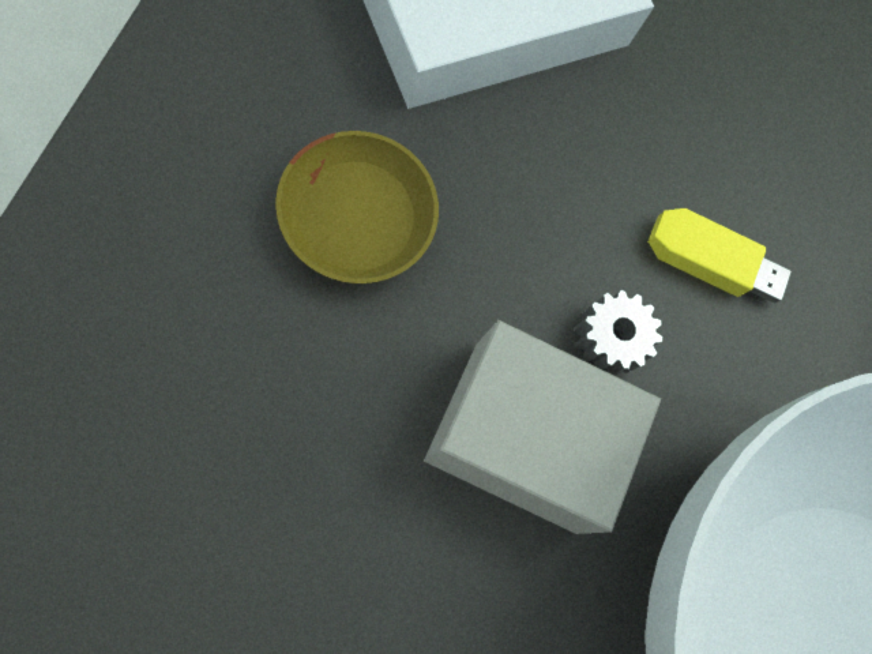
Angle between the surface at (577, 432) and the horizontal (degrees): 0
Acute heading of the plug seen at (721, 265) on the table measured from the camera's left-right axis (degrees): 24
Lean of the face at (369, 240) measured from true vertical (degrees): 90
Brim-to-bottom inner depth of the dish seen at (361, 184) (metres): 0.009
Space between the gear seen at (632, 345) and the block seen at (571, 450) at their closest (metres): 0.010
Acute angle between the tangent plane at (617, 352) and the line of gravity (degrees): 89
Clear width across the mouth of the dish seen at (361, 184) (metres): 0.049
